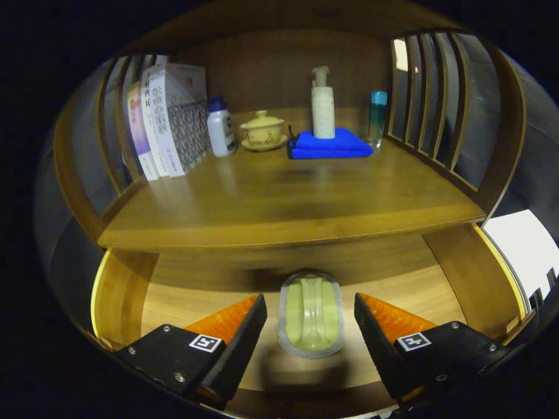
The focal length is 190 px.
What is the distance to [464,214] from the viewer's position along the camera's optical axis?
0.15 metres

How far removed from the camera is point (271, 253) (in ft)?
0.89

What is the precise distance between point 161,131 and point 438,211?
0.40 meters

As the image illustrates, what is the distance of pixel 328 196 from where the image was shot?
20.0 centimetres

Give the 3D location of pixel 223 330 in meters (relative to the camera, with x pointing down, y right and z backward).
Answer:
(0.078, -0.036, -0.086)

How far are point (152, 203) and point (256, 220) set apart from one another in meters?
0.18

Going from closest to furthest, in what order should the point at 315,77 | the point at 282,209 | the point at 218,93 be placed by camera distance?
the point at 282,209, the point at 315,77, the point at 218,93

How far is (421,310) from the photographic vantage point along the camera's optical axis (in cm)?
15.9

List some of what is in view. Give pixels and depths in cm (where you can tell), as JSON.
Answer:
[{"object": "folded blue cloth", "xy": [329, 145], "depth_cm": 28.7}, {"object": "countertop", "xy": [279, 198], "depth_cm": 20.8}, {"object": "pale pump bottle", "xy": [322, 105], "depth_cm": 29.6}, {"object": "blue cap", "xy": [217, 103], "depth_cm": 27.1}, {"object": "slatted side rail", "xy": [431, 98]}, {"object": "wooden cabinet", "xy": [292, 233], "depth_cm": 16.1}]

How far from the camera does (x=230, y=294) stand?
0.22 meters

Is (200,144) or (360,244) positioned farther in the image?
(200,144)

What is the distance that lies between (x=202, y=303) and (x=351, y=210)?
9.11 inches

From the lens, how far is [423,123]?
235 mm

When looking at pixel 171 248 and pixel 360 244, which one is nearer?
pixel 171 248

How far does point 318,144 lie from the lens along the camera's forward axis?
0.29m

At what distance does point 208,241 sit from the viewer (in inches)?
6.51

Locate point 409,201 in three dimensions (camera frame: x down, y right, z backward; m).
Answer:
(-0.012, 0.144, -0.179)

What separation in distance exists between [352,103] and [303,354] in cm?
52.7
